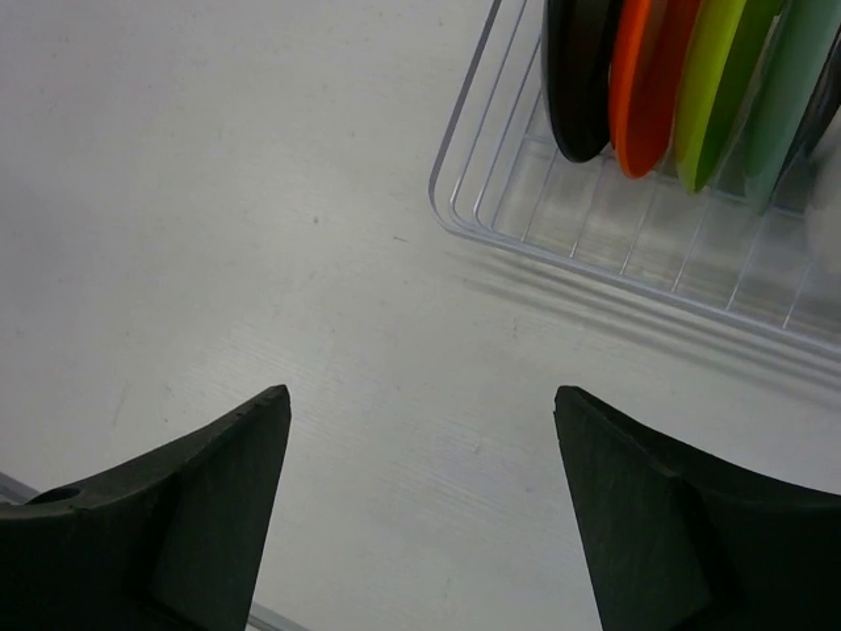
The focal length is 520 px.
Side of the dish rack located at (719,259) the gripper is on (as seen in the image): left
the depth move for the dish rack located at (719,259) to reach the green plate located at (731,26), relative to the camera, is closer
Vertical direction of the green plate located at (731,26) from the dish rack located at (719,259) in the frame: up
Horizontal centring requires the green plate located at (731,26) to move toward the left.
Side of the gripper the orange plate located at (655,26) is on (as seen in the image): right
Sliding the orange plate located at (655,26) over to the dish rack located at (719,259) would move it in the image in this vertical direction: down.
